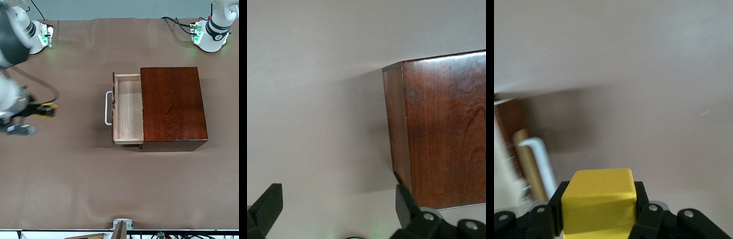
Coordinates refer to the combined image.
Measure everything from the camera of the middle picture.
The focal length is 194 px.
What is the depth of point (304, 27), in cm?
55.7
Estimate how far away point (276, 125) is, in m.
0.614
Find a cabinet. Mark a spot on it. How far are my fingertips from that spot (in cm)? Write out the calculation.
Where the fingertips would meet: pixel (339, 194), depth: about 16.4 cm
Cabinet: pixel (454, 129), depth: about 40.7 cm
Forward = object depth - fingertip depth = 40.7 - 16.4 = 24.3 cm
Right of the fingertips: about 22.9 cm
Down from the fingertips: about -4.5 cm
Distance = sqrt(forward^2 + right^2 + down^2) = sqrt(24.3^2 + 22.9^2 + (-4.5)^2) = 33.7 cm
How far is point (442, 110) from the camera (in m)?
0.398
